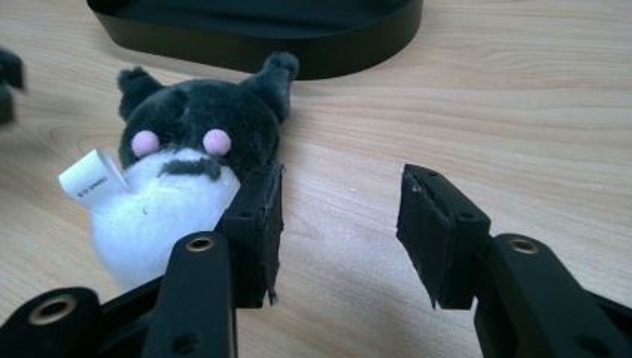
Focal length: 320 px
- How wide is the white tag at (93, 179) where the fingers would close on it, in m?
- 0.015 m
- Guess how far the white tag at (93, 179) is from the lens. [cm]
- 9.7 cm
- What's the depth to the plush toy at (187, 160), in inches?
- 4.6 in
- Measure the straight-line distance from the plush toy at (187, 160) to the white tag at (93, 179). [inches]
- 1.2 in
